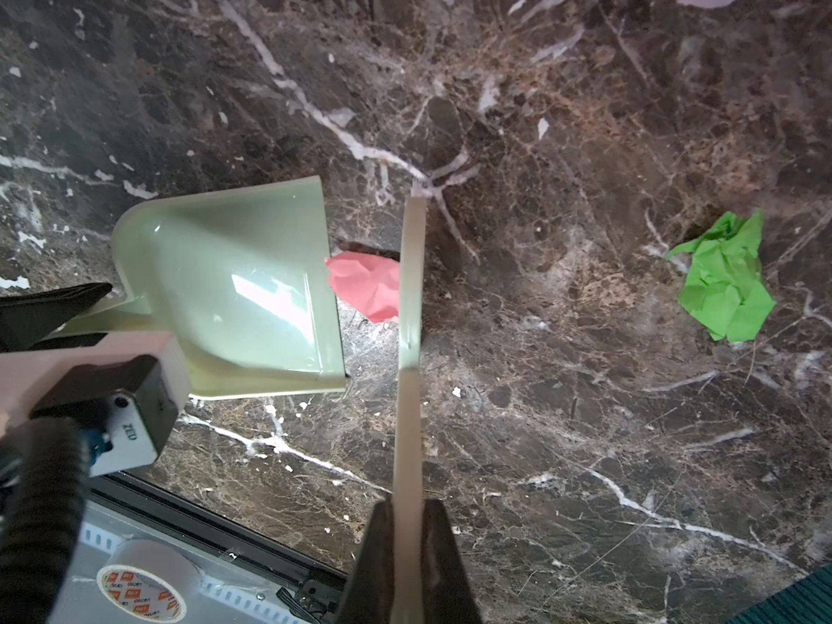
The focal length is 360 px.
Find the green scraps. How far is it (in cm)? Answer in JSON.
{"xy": [722, 284], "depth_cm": 18.3}
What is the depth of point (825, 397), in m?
0.220
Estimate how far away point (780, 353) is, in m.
0.213
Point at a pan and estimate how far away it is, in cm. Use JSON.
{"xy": [238, 295], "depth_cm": 23.7}
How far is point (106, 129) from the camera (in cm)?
20.5
